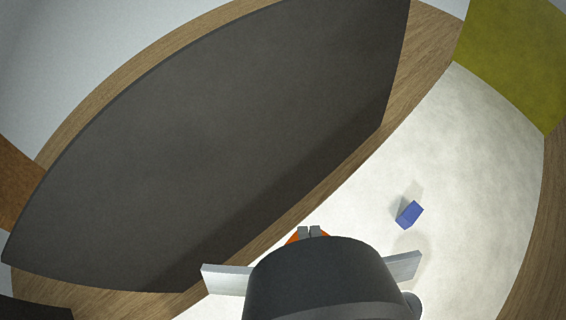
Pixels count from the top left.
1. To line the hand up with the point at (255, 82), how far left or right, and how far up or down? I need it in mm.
Roughly 80 millimeters left and 136 millimeters up.
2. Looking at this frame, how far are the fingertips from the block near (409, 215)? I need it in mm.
Around 311 millimeters to the block near (409, 215).
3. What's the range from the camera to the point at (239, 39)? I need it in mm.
The camera is 357 millimeters from the point at (239, 39).
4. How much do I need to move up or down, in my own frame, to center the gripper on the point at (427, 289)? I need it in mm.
242 millimeters down relative to the gripper axis.
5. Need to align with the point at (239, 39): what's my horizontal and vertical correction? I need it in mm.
Slide 102 millimeters left and 214 millimeters up.
